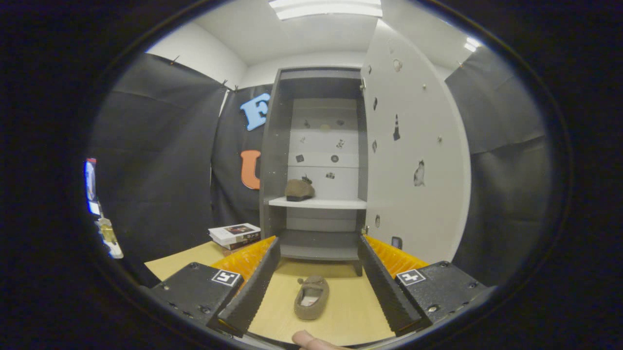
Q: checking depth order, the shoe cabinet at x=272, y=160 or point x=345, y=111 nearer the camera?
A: shoe cabinet at x=272, y=160
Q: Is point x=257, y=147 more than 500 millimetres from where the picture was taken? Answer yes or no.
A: Yes
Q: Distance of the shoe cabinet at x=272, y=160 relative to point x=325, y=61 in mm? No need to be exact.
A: 1771
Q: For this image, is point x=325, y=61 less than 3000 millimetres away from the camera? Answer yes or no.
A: Yes
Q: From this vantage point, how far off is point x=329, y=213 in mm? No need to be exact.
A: 700
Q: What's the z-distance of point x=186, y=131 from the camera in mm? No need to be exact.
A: 749
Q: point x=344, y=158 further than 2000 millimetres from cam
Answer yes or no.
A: No
